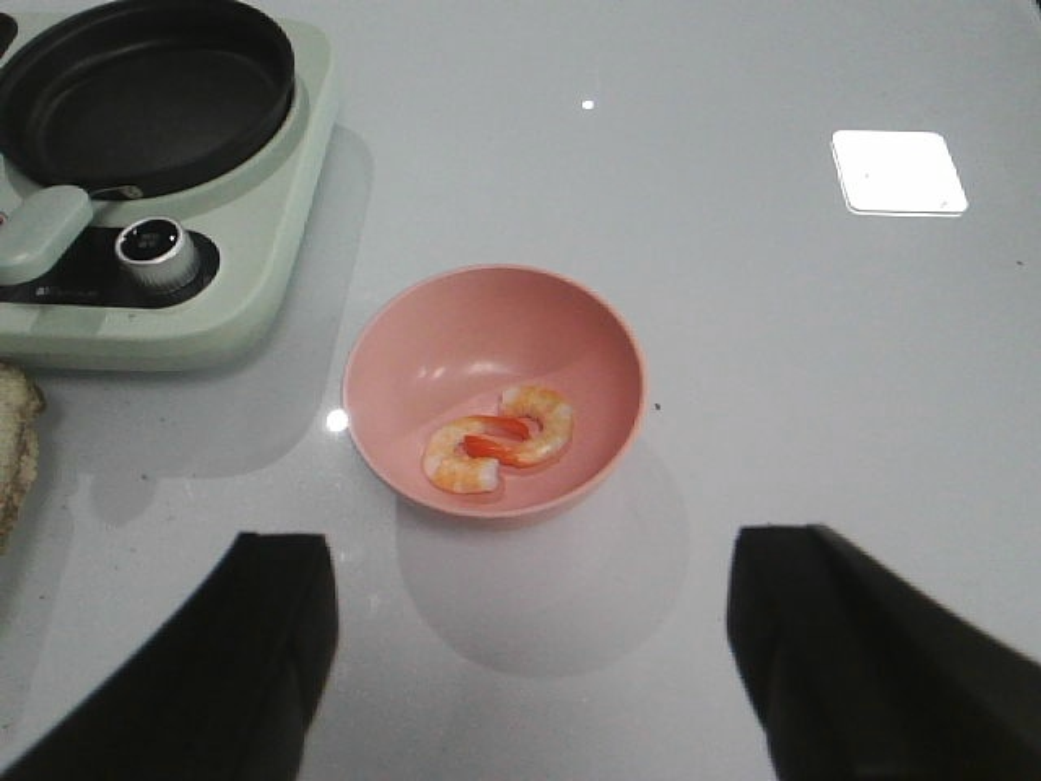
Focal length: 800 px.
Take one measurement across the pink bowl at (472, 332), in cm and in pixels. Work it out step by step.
True span ≈ 13.3 cm
Opposite edges: (344, 392), (644, 392)
Span in pixels = 644 - 344 = 300 px
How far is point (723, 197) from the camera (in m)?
0.508
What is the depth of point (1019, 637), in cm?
35.0
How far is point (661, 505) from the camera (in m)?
0.387
